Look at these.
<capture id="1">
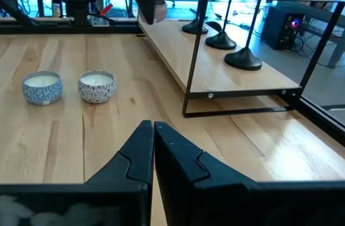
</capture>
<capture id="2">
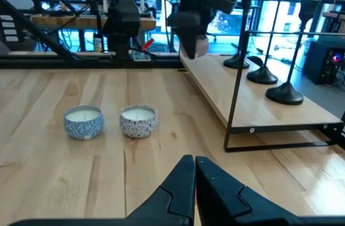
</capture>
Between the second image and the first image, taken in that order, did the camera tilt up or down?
down
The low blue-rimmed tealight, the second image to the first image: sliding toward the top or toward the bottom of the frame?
toward the top
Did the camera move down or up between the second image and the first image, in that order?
down
